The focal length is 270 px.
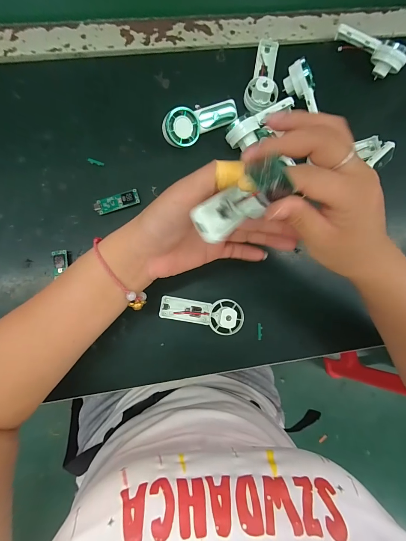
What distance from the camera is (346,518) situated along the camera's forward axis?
169mm

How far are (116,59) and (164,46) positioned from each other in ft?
0.202

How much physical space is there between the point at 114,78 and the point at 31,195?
174 millimetres

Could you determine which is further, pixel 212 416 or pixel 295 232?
pixel 212 416

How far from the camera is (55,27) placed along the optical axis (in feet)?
1.084

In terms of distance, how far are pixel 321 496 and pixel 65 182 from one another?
14.75 inches

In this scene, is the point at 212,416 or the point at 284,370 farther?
the point at 284,370

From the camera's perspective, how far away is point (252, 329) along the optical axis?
1.064ft

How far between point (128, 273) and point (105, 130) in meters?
0.218

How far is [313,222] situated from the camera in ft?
0.587

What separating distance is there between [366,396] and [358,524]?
1.105m

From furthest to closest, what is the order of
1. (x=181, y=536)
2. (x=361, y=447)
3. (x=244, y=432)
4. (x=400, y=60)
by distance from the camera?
1. (x=361, y=447)
2. (x=400, y=60)
3. (x=244, y=432)
4. (x=181, y=536)

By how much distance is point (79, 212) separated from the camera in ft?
1.053

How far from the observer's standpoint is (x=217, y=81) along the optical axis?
34.2 centimetres

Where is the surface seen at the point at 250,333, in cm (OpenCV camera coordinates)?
(5.6, 7.4, 32.4)

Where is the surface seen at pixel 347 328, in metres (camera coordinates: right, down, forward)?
(0.175, 0.070, 0.330)

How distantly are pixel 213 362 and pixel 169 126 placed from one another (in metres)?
0.270

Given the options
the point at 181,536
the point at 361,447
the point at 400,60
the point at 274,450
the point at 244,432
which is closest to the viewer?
the point at 181,536

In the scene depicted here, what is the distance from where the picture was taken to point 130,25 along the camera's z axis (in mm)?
337

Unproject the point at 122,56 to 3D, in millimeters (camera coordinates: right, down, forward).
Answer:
(-98, -261, 335)

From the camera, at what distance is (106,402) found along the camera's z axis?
416 mm

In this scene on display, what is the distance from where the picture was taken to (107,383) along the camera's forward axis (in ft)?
0.967

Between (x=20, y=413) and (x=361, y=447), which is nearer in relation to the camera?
(x=20, y=413)
